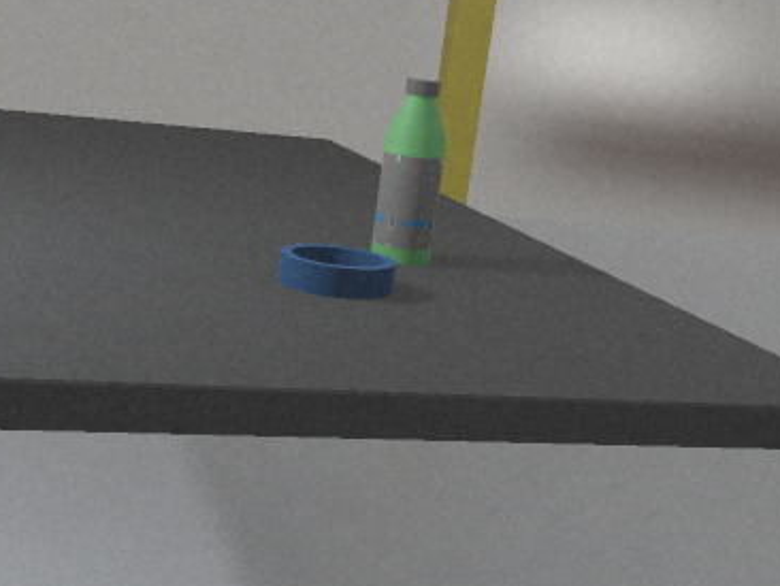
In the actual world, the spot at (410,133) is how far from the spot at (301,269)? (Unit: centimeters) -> About 21 cm
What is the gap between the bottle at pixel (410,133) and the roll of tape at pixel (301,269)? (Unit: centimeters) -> About 9 cm
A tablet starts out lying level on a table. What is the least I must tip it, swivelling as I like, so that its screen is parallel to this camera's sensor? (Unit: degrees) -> About 78 degrees
